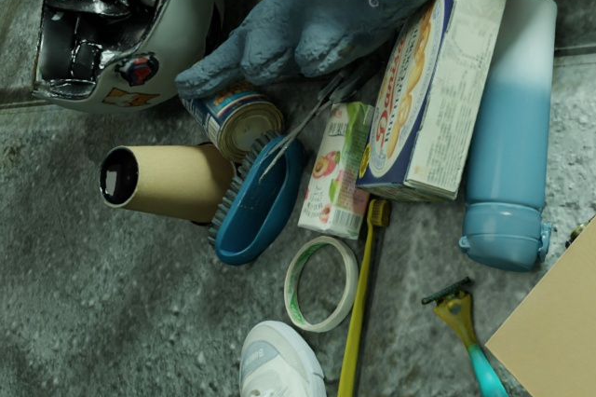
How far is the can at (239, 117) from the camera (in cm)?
91.7
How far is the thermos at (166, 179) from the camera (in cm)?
89.4
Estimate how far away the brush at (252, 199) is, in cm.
84.9
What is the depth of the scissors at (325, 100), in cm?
80.1
